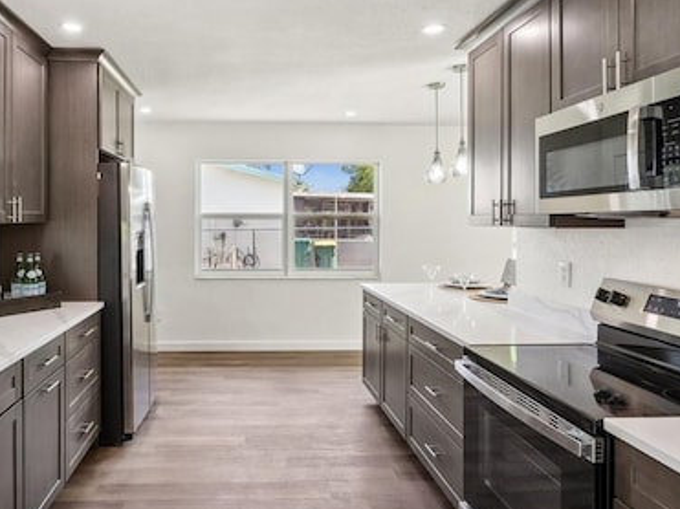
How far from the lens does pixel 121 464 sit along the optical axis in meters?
2.97

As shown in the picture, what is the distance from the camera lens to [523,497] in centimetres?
188

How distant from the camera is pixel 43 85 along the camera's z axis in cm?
289

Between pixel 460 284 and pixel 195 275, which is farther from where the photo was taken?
pixel 195 275

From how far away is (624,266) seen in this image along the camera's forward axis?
241cm

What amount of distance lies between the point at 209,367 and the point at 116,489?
89.9 inches

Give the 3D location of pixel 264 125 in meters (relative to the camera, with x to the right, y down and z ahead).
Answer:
(-0.82, -1.38, 5.54)

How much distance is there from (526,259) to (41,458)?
265 cm

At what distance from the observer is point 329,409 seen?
404 centimetres

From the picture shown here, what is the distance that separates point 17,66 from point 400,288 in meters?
2.85

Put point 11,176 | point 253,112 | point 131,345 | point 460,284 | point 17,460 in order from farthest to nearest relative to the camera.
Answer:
1. point 253,112
2. point 460,284
3. point 131,345
4. point 11,176
5. point 17,460

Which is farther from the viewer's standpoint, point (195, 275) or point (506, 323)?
point (195, 275)

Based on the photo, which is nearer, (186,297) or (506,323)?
(506,323)

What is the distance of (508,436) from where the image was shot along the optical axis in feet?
6.41

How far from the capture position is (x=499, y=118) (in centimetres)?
281

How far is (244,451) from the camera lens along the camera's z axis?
3232mm

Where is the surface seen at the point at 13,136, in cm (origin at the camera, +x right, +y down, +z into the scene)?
(-171, -62, 254)

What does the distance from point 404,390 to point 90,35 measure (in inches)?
107

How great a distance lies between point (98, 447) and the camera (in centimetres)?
317

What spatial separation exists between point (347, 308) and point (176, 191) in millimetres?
2198

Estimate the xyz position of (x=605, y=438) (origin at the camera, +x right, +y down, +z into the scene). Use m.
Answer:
(0.66, 0.46, 1.51)

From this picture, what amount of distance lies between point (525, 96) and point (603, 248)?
761 millimetres

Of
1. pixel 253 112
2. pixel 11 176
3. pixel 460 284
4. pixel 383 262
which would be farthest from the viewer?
pixel 383 262
